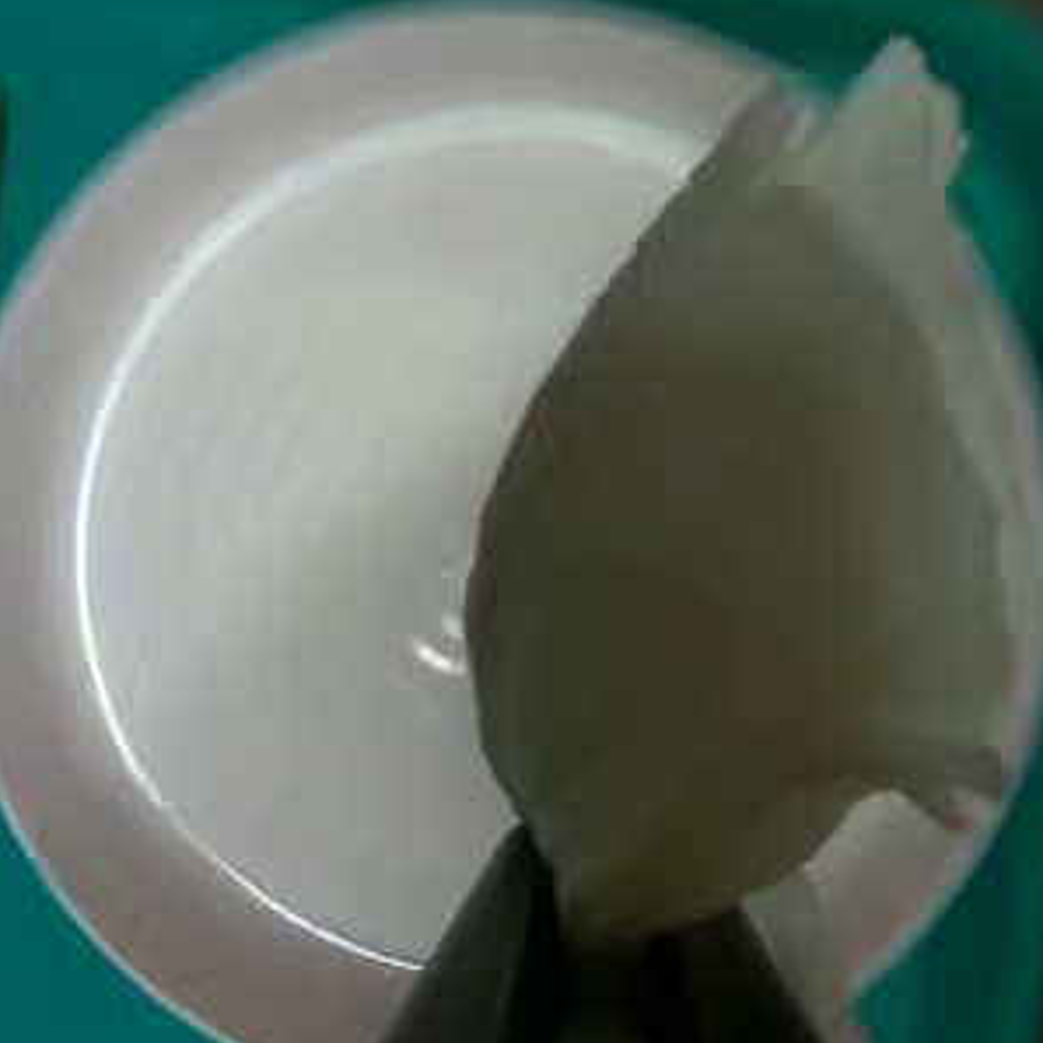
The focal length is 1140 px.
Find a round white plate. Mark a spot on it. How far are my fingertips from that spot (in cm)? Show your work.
Where the fingertips would meet: at (596, 892), depth ≈ 9.5 cm
Round white plate: at (316, 274), depth ≈ 18.1 cm
Ahead = object depth - fingertip depth = 18.1 - 9.5 = 8.6 cm
Right of the fingertips ≈ -4.5 cm
Down from the fingertips ≈ -6.7 cm
Distance = √(ahead² + right² + down²) = √(8.6² + (-4.5)² + (-6.7)²) = 11.8 cm
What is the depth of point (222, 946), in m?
0.18
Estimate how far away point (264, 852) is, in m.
0.19
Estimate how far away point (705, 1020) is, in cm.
6.2
